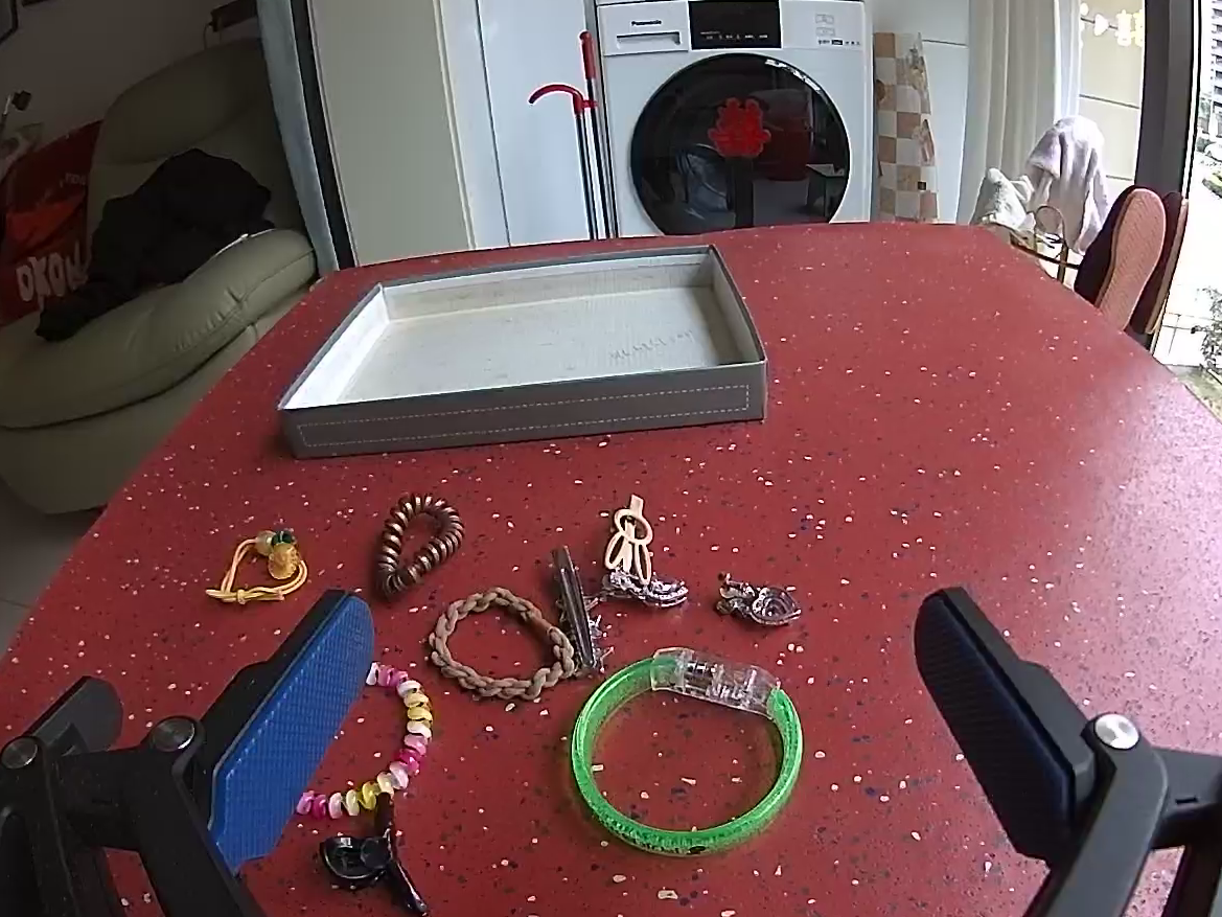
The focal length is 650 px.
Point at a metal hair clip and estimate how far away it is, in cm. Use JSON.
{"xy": [771, 606], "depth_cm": 24.3}
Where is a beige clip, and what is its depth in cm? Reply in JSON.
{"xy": [626, 550], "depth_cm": 26.5}
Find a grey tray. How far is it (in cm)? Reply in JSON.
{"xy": [597, 343], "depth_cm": 45.0}
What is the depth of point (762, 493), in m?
0.309
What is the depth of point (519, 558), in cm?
28.4
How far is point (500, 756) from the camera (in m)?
0.199
